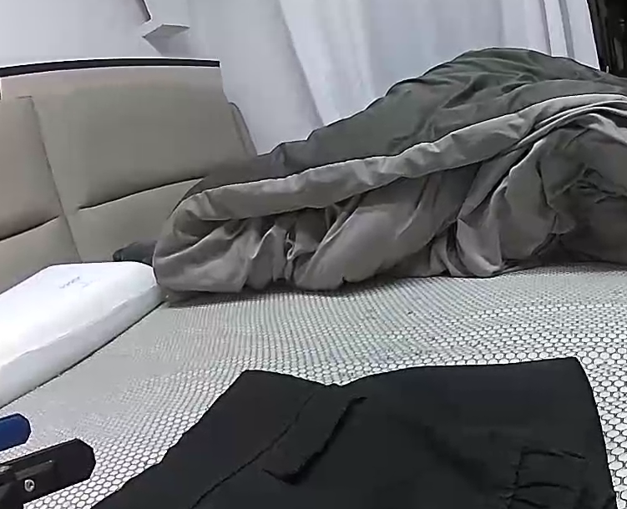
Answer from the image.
<question>which one is more distant the spot at (290, 94) or the spot at (280, 277)
Tell me briefly.</question>
<answer>The spot at (290, 94), by depth.</answer>
<question>which one is more distant the spot at (93, 169) or the spot at (61, 296)
Tell me briefly.</question>
<answer>The spot at (93, 169), by depth.</answer>
<question>which one is more distant the spot at (116, 169) or the spot at (501, 163)
Tell me briefly.</question>
<answer>The spot at (116, 169), by depth.</answer>
